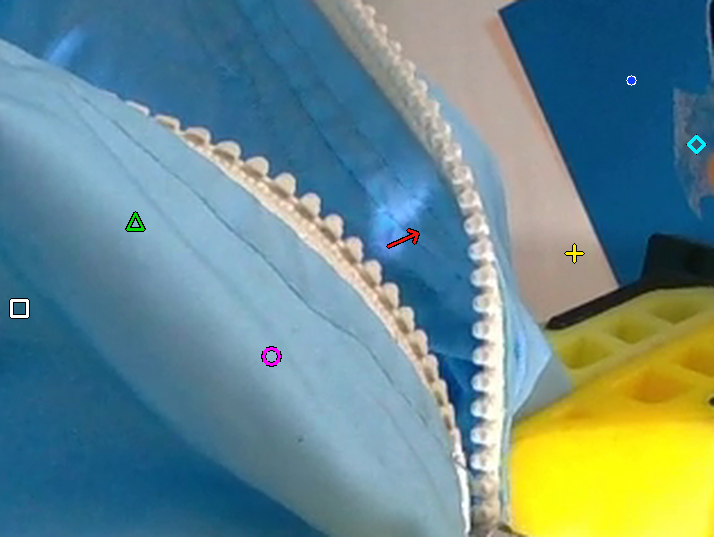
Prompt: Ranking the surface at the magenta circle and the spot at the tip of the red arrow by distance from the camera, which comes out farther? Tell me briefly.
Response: The spot at the tip of the red arrow is the more distant one.

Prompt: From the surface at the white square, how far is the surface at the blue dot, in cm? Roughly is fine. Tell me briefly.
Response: Roughly 74 cm in a straight line.

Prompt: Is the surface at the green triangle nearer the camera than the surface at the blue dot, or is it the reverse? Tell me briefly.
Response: The surface at the green triangle, it seems.

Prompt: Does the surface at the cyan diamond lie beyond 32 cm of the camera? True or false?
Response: True

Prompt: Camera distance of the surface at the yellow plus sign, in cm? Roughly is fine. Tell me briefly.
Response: 78 cm, roughly.

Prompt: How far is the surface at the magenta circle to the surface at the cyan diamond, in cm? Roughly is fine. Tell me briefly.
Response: Around 72 cm, point to point.

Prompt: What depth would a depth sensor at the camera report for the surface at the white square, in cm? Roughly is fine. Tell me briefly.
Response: 10 cm or so.

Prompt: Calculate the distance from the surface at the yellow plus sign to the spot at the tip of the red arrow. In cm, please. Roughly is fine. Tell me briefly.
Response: Roughly 69 cm in a straight line.

